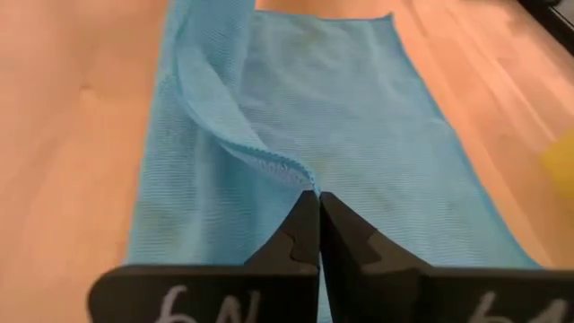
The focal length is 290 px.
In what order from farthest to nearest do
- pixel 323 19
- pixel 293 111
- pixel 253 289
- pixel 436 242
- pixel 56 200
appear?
1. pixel 323 19
2. pixel 293 111
3. pixel 436 242
4. pixel 56 200
5. pixel 253 289

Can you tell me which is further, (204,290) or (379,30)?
(379,30)

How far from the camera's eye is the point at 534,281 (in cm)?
3.4

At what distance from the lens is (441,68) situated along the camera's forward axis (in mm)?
314

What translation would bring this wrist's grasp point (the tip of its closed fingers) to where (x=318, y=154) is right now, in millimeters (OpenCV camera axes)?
(12, -24, 104)

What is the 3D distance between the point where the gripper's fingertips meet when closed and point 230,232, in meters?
0.07

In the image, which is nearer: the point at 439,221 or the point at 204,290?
the point at 204,290

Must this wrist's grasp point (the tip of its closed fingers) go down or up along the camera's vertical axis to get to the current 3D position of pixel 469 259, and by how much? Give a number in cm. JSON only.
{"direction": "down", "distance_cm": 4.6}

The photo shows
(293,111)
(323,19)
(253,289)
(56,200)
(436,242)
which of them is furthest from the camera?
(323,19)

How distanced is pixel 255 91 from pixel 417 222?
157 millimetres

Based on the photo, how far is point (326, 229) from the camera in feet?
0.27

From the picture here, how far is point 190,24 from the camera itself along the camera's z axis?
21.9 cm

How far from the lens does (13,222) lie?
148 mm

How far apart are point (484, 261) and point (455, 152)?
93mm

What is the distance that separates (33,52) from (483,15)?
0.53 meters

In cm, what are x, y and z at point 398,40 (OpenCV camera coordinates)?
(12.4, -13.7, 32.5)

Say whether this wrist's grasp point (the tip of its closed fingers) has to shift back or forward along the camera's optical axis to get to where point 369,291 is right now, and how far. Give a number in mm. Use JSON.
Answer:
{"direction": "back", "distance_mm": 55}

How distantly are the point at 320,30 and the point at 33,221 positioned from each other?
28.5cm

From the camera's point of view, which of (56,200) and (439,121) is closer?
(56,200)

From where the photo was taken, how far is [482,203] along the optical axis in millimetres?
219

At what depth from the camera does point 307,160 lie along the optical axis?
20.8 cm

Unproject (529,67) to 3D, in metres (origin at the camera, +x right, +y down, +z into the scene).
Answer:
(0.299, -0.118, 0.356)

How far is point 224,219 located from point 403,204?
0.12 m

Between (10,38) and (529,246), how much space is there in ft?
1.35

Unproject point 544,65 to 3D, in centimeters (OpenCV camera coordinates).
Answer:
(32.8, -12.3, 36.8)

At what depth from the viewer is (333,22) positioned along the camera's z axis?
0.32m

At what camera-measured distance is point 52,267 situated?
0.460 ft
